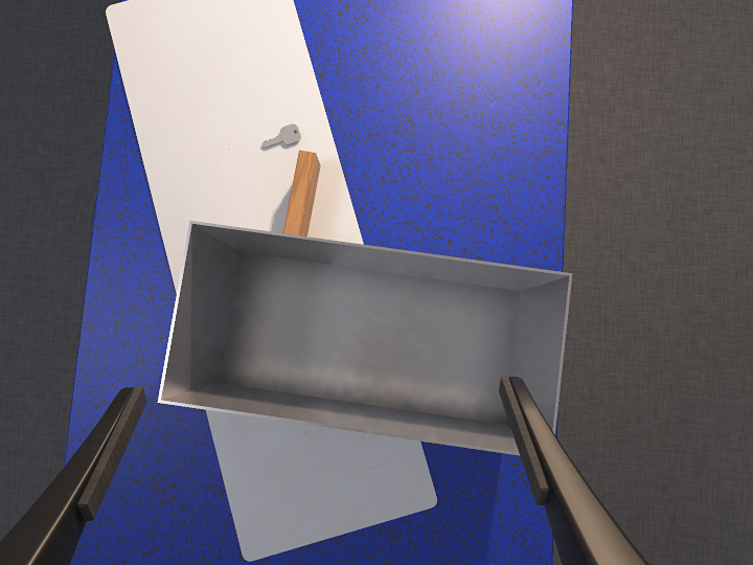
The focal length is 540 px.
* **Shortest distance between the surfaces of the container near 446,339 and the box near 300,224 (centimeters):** 1.2
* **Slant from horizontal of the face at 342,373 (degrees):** 0
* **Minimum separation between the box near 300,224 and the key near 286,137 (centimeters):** 2.5
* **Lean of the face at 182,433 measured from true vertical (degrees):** 90
